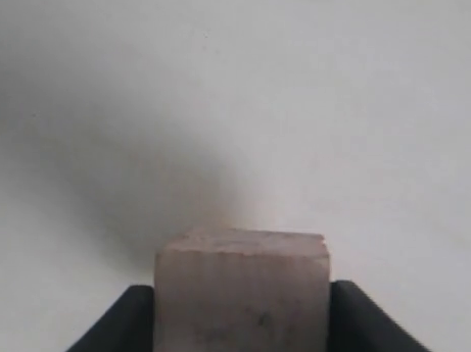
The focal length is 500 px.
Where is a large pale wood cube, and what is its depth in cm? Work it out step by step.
Position in the image: (241, 297)
Opposite edges: (155, 330), (326, 337)
Apparent span = sqrt((326 - 155)^2 + (337 - 330)^2) = 171 px
True span: about 3.7 cm
Depth = focal length * true span / apparent span = 500 * 3.7 / 171 = 10.8 cm
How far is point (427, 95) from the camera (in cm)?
16.2
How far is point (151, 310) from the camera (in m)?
0.111
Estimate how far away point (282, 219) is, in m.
0.169
